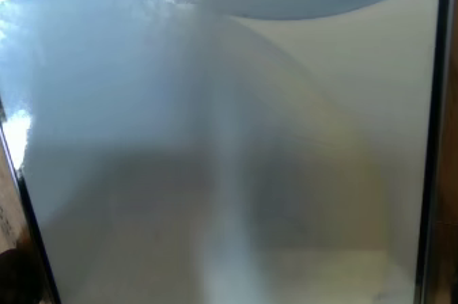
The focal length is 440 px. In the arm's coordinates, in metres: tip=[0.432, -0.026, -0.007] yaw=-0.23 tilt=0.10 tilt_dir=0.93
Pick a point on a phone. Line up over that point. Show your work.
Phone: at (209, 11)
Going straight down, the gripper lands at: (247, 275)
Error right in the picture ≈ -0.006 m
Error up in the picture ≈ 0.057 m
Picture right, in the arm's axes = (cos(yaw), sin(yaw)) = (cos(-0.23), sin(-0.23)) = (0.974, -0.228)
Picture up, in the arm's axes = (-sin(yaw), cos(yaw)) = (0.228, 0.974)
Move = error right · picture right + error up · picture up = -0.006 · (0.974, -0.228) + 0.057 · (0.228, 0.974) = (0.007, 0.057) m
Target = tip + move = (0.432, -0.026) + (0.007, 0.057) = (0.439, 0.031) m
Distance to move = √(0.007² + 0.057²) = 0.057 m
Lined up to begin with (within 0.02 m)? 0.057 ≥ 0.02, so no
